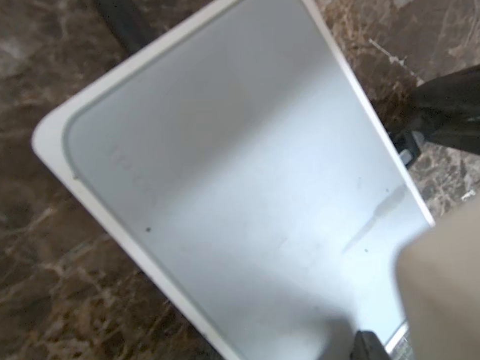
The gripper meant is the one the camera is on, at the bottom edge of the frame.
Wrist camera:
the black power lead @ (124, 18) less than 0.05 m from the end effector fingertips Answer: No.
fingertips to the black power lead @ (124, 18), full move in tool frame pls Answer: 0.040 m left / 0.079 m up / 0.031 m forward.
